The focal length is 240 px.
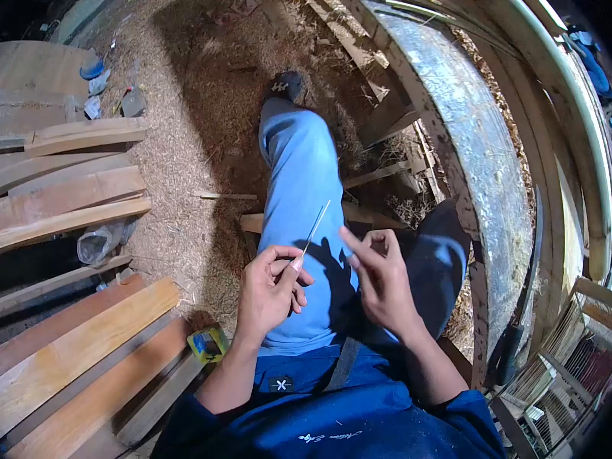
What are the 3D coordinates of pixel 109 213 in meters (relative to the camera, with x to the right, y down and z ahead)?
(-0.666, -0.059, 0.595)

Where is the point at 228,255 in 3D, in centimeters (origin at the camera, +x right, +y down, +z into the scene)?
(-27.6, 9.1, 80.2)

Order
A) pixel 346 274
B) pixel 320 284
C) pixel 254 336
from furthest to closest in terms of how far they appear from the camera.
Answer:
pixel 346 274, pixel 320 284, pixel 254 336

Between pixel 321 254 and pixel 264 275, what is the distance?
0.10m

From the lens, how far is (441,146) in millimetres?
274

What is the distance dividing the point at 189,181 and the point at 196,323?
0.58 meters

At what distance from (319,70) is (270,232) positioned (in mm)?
726

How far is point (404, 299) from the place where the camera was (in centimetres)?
27.4

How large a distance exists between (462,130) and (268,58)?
84.4cm

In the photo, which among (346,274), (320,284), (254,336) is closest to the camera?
(254,336)

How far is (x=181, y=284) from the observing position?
818 mm

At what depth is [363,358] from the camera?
315 mm

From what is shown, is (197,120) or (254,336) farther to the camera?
(197,120)

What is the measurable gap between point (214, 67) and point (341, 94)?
1.833 feet

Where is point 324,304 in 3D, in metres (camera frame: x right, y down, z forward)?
(0.029, 0.113, 0.344)

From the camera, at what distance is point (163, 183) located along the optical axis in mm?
787

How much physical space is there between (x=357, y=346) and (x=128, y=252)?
3.319ft

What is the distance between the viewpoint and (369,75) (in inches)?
23.71

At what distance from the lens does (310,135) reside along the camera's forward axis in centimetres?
35.3

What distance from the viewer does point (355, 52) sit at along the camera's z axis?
1.938 ft

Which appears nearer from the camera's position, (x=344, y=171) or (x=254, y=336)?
(x=254, y=336)

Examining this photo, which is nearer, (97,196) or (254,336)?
(254,336)

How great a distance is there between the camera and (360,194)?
2.456 feet
